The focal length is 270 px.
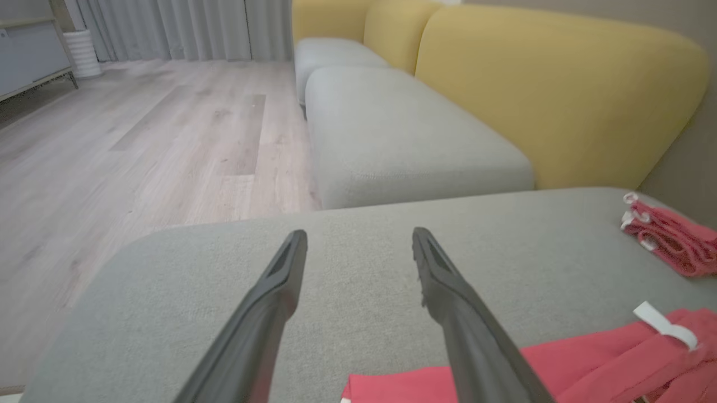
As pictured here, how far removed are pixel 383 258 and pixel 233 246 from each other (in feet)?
0.706

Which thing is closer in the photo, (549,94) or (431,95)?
(549,94)

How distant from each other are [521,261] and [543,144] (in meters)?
0.560

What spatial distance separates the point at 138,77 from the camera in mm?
2392

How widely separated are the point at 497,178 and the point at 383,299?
1.820 ft

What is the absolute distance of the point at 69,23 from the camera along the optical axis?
213.6 cm

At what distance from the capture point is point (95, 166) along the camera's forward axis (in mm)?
1206

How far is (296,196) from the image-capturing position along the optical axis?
113.2 cm

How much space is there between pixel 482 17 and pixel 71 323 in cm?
140.7

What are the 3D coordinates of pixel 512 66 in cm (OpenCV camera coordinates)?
(49.7, -47.5, 86.1)

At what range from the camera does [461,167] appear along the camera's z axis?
2.267 ft

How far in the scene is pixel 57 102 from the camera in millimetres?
1825

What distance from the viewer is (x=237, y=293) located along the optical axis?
0.325 meters

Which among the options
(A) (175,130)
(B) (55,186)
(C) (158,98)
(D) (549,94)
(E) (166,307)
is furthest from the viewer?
(C) (158,98)

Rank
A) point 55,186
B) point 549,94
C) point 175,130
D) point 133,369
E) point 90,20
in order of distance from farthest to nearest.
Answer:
point 90,20 → point 175,130 → point 55,186 → point 549,94 → point 133,369

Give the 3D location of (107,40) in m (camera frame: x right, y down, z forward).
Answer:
(-2.714, -1.886, 2.791)

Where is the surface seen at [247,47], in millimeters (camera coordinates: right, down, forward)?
(-1285, -1942, 3131)

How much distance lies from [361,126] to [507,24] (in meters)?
0.646

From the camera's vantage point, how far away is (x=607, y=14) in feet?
2.759

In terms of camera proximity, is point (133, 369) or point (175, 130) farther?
point (175, 130)

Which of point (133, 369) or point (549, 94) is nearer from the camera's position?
point (133, 369)

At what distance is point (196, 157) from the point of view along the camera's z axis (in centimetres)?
132.0

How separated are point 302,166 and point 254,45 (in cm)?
267.2
